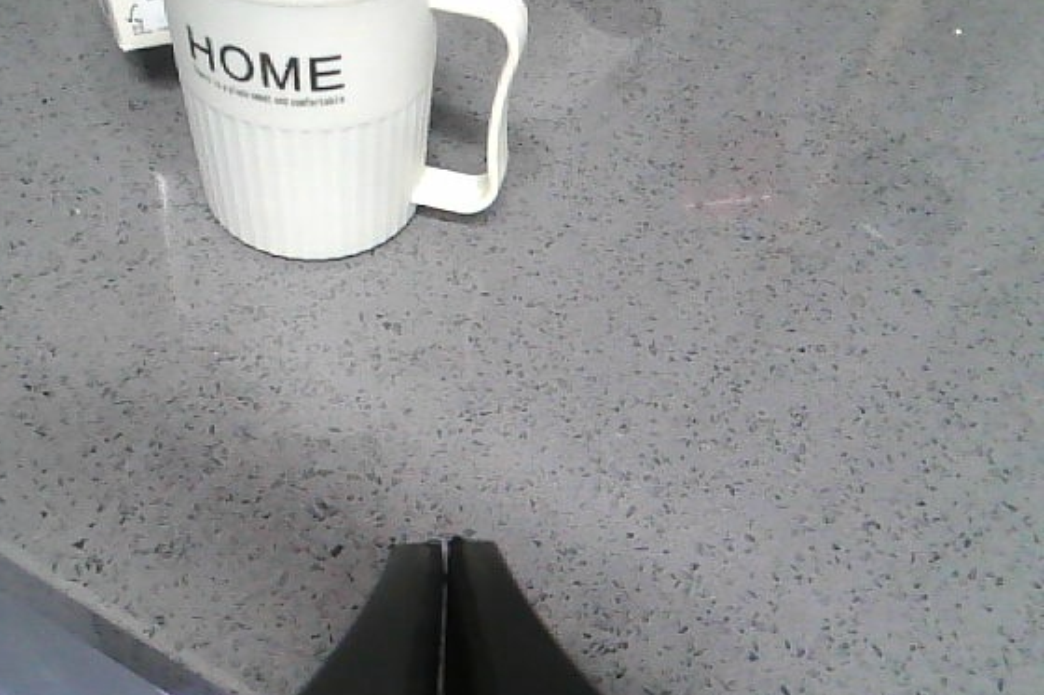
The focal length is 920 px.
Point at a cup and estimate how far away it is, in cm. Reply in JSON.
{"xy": [304, 79], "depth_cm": 25.6}
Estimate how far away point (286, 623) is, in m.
0.232
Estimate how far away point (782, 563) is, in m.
0.250
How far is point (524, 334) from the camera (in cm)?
29.8
